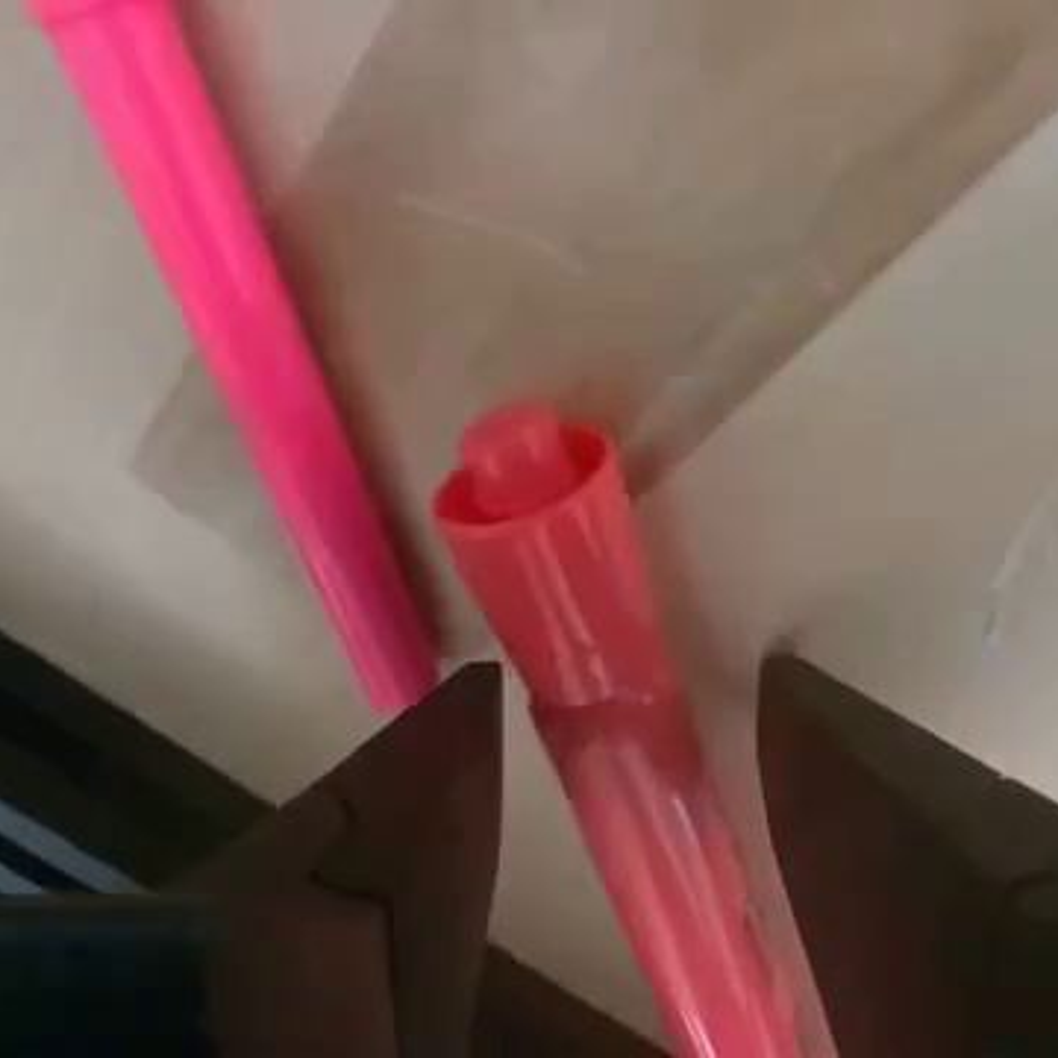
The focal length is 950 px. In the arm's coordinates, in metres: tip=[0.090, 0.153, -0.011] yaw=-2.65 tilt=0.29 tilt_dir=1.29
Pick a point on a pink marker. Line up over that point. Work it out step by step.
Pink marker: at (574, 589)
Going straight down, the gripper lands at: (641, 696)
Error right in the image ≈ -0.007 m
Error up in the image ≈ 0.022 m
Image right, in the arm's axes = (cos(yaw), sin(yaw)) = (cos(-2.65), sin(-2.65)) = (-0.882, -0.472)
Image up, in the arm's axes = (-sin(yaw), cos(yaw)) = (0.472, -0.882)
Move = error right · image right + error up · image up = -0.007 · (-0.882, -0.472) + 0.022 · (0.472, -0.882) = (0.017, -0.016) m
Target = tip + move = (0.090, 0.153) + (0.017, -0.016) = (0.107, 0.137) m
Distance to move = √(0.017² + (-0.016)²) = 0.023 m
Lined up before the move (within 0.02 m)? 0.023 ≥ 0.02, so no
